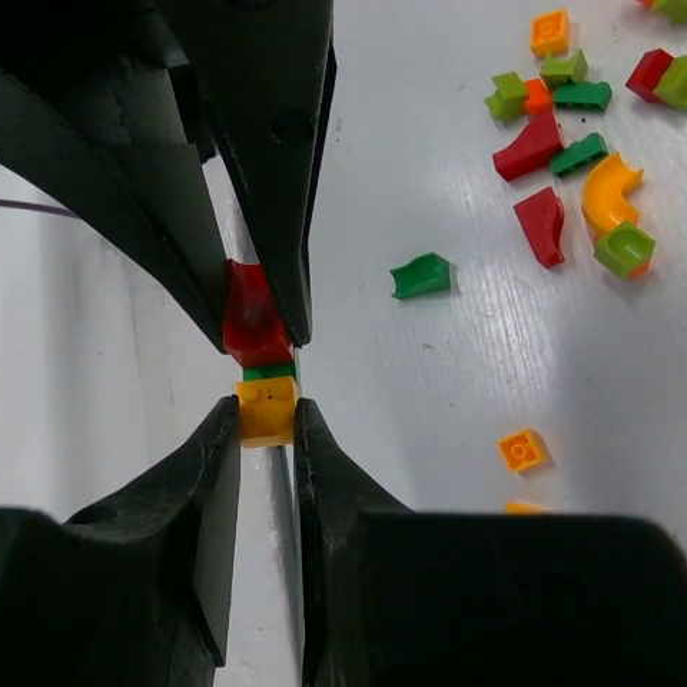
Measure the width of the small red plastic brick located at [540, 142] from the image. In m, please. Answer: 0.021 metres
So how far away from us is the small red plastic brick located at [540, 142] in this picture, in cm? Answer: 26.9 centimetres
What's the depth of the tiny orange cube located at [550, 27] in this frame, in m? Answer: 0.281 metres
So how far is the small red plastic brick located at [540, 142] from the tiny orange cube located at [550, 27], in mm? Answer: 64 millimetres
